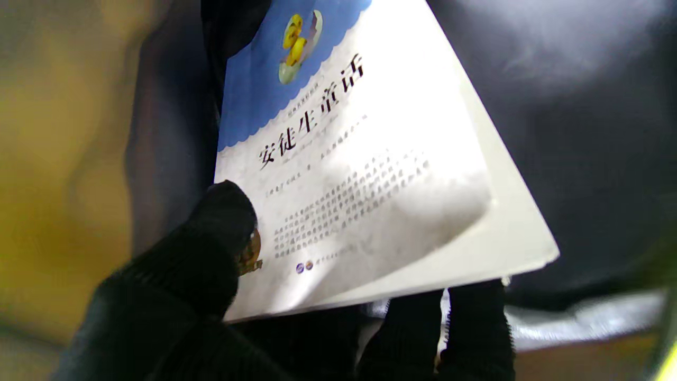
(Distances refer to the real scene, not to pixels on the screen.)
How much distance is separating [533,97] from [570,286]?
0.091m

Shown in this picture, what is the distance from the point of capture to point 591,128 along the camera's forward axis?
0.124 m

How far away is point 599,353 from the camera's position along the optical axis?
5.11 inches

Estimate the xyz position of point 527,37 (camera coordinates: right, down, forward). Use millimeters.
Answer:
(98, -76, 137)

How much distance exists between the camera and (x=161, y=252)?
63 mm

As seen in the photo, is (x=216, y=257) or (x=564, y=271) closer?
(x=216, y=257)

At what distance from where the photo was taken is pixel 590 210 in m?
0.127

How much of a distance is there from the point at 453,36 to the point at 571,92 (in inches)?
2.57

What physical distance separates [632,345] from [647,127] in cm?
9.2

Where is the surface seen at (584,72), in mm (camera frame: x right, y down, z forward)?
(114, -54, 124)

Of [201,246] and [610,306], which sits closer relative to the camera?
[201,246]

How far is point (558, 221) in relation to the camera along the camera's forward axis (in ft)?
0.442

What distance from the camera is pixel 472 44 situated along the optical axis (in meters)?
0.154

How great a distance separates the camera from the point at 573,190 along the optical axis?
0.130 meters

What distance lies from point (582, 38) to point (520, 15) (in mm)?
29

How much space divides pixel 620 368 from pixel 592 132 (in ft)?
0.346

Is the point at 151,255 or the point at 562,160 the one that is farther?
the point at 562,160

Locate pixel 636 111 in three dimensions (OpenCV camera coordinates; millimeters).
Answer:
(126, -34, 114)

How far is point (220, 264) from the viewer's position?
0.222 feet

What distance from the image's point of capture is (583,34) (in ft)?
0.406
